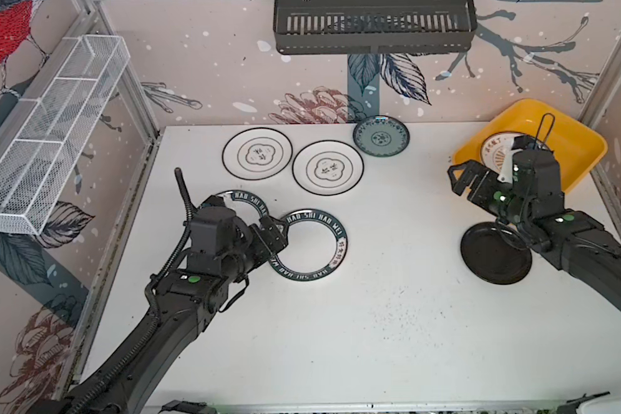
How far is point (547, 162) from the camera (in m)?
0.654
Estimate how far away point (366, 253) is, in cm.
98.5
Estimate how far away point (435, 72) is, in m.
1.148
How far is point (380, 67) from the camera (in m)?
1.144
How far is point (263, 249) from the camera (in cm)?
76.0
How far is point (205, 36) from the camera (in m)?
1.063
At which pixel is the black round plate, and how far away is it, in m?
(492, 250), 0.968 m
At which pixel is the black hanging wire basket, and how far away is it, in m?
(308, 20), 0.952 m
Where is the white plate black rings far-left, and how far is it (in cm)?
(249, 153), 117.1 cm
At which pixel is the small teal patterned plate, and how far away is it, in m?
(377, 135), 1.212 m
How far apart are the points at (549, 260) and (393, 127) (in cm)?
65.7
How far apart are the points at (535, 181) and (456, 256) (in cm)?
37.4
